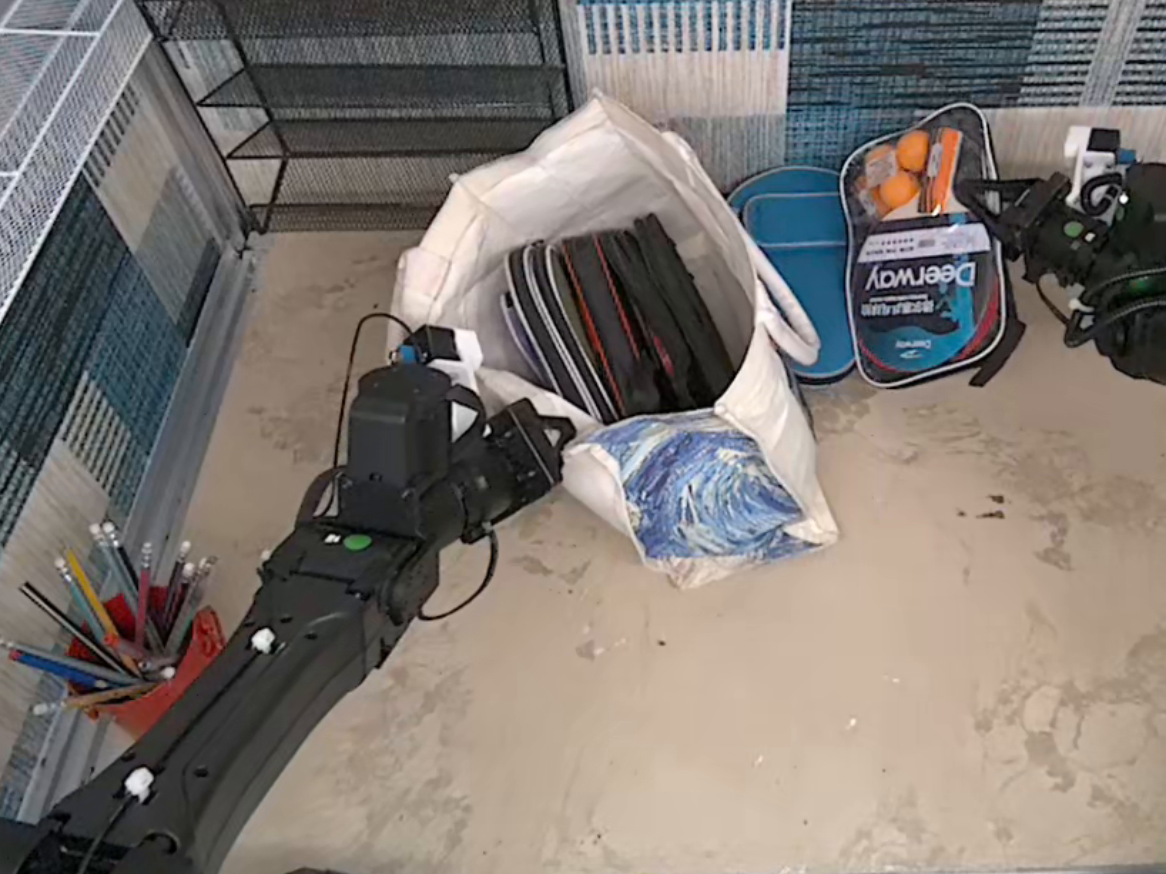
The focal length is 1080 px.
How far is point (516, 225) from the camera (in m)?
0.97
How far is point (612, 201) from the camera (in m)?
1.01
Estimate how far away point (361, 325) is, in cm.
83.2
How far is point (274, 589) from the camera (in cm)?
58.1
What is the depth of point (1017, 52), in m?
1.13
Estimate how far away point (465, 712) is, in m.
0.88
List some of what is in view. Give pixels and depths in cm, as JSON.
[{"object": "black red paddle case", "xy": [626, 321], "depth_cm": 91.7}, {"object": "black wire shelf rack", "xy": [332, 56], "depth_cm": 111.0}, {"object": "red pencil cup", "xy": [126, 640], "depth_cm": 81.9}, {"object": "purple paddle case", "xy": [538, 314], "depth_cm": 89.1}]
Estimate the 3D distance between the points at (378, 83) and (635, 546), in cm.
58.6
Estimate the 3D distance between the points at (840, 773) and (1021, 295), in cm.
43.3
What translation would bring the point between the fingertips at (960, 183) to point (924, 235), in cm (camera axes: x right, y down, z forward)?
-3.3, 5.0, 0.3
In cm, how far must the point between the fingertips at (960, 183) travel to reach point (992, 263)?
9.4
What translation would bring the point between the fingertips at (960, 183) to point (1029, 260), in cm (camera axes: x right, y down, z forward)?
5.1, 7.5, -5.2
